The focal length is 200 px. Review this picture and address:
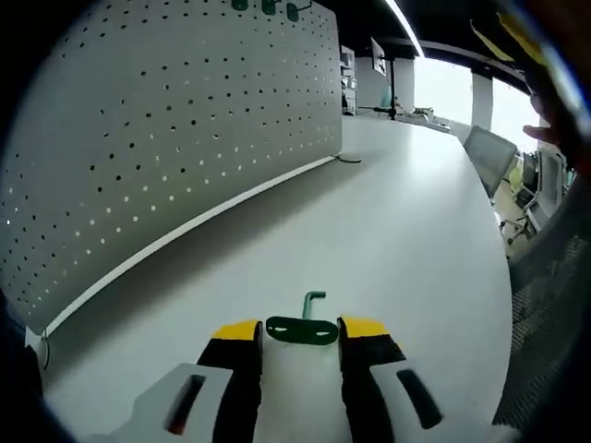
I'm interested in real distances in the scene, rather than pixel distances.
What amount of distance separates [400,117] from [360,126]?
2.526 meters

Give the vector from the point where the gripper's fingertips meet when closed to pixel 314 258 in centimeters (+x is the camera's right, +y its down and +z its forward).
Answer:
(1.8, -2.3, 5.3)

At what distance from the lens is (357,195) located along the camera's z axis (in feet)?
0.894

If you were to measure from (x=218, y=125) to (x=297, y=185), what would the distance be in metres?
0.155

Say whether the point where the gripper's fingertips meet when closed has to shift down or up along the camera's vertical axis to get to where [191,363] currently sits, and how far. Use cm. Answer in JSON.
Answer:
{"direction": "down", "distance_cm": 4.4}

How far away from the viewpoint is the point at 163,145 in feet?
0.530

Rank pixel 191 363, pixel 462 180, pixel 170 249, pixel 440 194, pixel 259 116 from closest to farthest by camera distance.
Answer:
pixel 191 363
pixel 170 249
pixel 259 116
pixel 440 194
pixel 462 180

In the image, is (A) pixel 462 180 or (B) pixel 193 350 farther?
(A) pixel 462 180

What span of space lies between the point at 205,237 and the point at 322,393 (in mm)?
197

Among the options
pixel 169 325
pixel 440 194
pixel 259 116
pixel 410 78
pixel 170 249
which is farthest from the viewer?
pixel 410 78

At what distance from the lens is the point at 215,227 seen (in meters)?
0.227

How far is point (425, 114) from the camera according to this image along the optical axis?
7.845ft

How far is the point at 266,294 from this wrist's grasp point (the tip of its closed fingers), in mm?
33

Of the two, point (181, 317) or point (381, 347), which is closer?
point (381, 347)

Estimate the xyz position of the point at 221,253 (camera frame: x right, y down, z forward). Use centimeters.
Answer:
(-7.9, 2.5, 18.9)

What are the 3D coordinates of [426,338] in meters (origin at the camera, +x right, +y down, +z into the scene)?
(0.092, 0.078, 0.101)

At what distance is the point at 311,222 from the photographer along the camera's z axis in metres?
0.224

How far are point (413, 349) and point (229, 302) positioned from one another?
0.468ft

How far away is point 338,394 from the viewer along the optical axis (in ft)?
0.270

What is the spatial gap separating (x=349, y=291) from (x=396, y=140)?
0.694 m

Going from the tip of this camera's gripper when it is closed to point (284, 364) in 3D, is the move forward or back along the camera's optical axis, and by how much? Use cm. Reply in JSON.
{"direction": "back", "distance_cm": 2.2}

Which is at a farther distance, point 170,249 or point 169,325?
point 170,249

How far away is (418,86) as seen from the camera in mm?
3297

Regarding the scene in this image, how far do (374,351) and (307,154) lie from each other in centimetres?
33.7

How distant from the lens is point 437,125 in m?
2.179

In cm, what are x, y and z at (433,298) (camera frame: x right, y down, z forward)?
(11.3, 5.8, 12.7)

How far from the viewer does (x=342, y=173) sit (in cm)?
34.2
